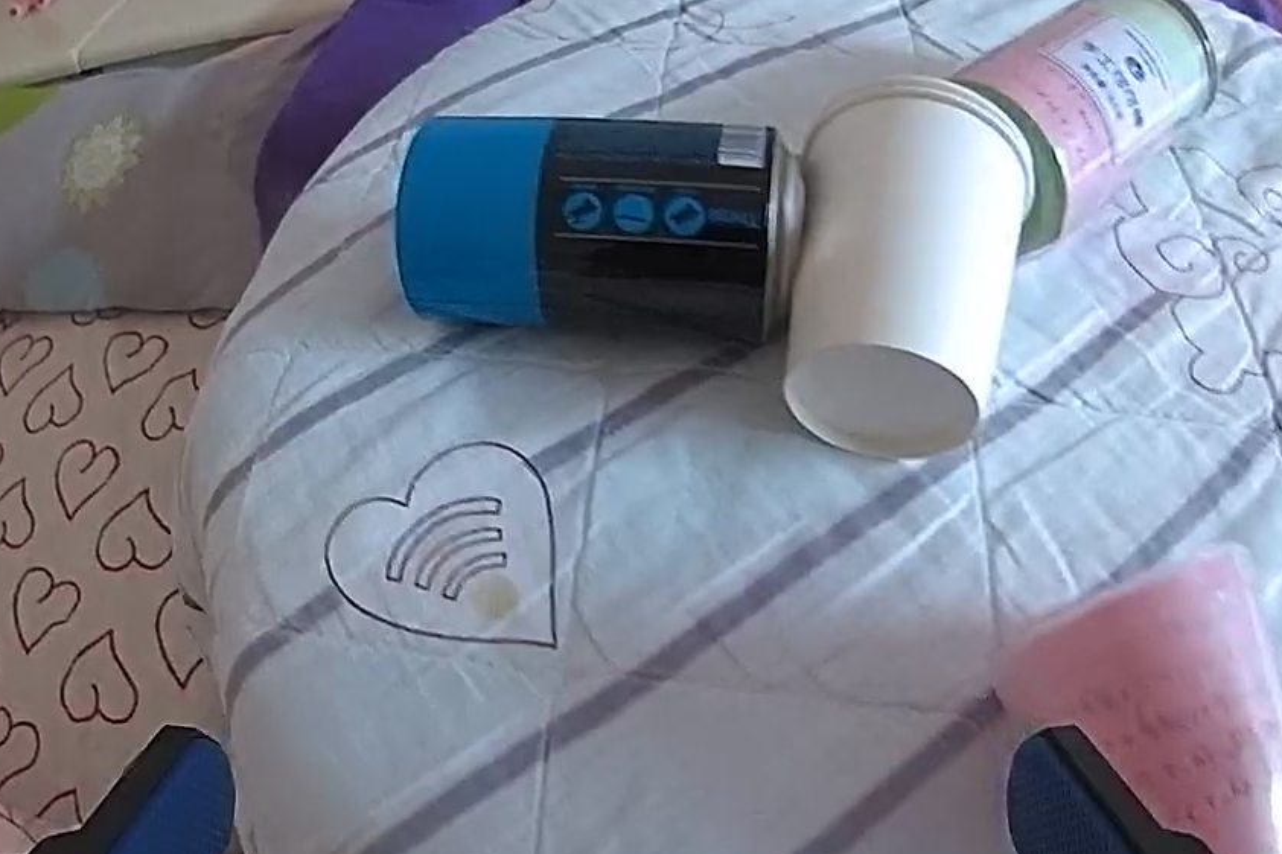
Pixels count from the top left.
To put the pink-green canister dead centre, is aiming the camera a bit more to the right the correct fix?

yes

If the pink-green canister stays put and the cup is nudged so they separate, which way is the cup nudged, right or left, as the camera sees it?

left

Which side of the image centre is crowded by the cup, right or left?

right

